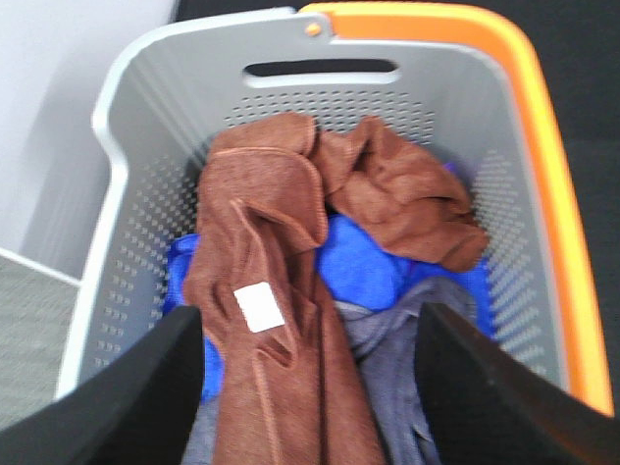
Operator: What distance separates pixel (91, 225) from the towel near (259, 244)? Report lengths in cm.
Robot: 30.6 centimeters
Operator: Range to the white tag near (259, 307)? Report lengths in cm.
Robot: 28.5 centimeters
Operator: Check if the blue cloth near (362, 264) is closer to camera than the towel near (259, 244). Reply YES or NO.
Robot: NO
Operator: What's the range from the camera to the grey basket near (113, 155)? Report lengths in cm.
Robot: 30.9 centimeters
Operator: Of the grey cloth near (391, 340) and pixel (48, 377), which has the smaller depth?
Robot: the grey cloth near (391, 340)
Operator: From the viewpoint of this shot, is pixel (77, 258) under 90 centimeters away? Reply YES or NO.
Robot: YES
